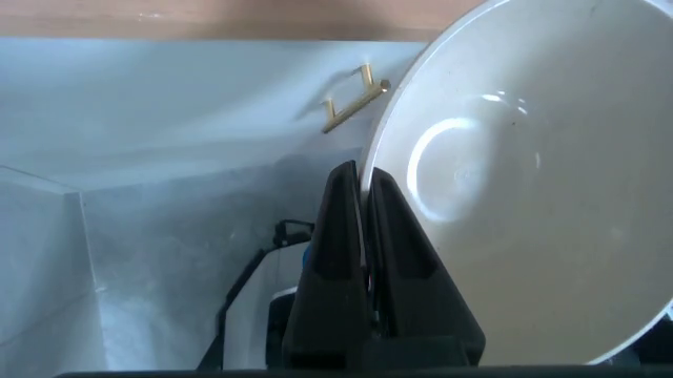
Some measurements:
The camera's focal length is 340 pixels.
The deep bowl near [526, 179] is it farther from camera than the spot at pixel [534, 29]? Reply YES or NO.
YES
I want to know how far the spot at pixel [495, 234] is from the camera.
Approximately 0.173 meters
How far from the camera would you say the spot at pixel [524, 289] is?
Approximately 0.162 meters
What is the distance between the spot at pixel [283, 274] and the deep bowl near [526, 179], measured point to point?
Approximately 0.554 meters
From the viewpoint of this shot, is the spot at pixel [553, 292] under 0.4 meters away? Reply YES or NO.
YES
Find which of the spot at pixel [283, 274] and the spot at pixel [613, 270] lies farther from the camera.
The spot at pixel [283, 274]
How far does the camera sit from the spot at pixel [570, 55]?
Approximately 0.140 meters
